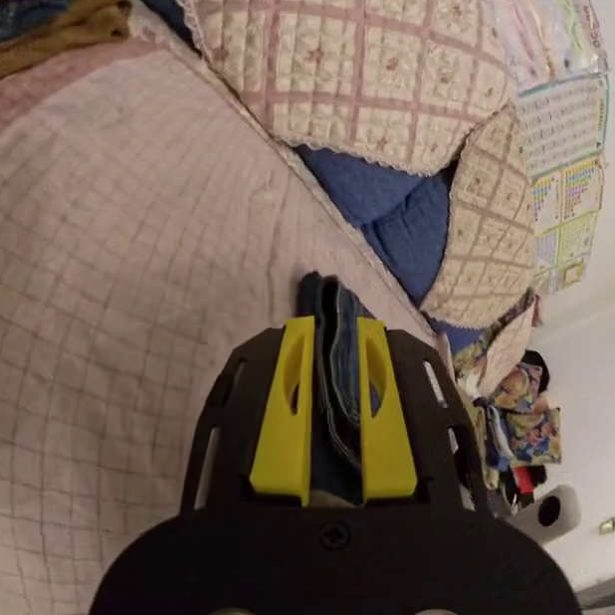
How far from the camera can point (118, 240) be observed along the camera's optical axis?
266mm

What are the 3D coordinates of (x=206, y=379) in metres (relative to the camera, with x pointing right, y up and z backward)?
(-0.116, -0.081, -0.303)

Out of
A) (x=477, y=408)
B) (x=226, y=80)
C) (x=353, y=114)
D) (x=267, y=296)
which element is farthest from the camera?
(x=477, y=408)

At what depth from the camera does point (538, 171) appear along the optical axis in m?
1.47

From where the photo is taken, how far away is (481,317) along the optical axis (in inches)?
65.70

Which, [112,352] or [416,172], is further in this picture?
[416,172]

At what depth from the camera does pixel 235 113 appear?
1.897 ft

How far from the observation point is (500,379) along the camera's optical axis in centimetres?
273.3

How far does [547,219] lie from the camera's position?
1.80 meters

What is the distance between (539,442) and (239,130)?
176.58 inches

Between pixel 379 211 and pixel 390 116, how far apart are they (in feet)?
1.25

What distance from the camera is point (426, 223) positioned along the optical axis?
3.604 feet

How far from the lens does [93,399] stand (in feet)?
0.64

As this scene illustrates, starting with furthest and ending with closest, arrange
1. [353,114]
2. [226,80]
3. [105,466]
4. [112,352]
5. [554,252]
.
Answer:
[554,252] → [353,114] → [226,80] → [112,352] → [105,466]

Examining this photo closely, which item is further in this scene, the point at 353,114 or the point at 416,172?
the point at 416,172

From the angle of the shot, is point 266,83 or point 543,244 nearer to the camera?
point 266,83

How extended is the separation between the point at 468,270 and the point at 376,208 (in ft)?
2.21

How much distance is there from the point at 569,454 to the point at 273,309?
4843 millimetres

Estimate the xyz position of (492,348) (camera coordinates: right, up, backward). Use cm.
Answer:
(164.9, -36.1, -214.0)

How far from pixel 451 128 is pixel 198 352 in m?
1.08

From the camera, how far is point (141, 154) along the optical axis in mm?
321

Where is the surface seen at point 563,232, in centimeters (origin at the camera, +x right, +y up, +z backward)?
(238.5, 75.1, -187.5)

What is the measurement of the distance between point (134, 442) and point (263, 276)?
0.32 m
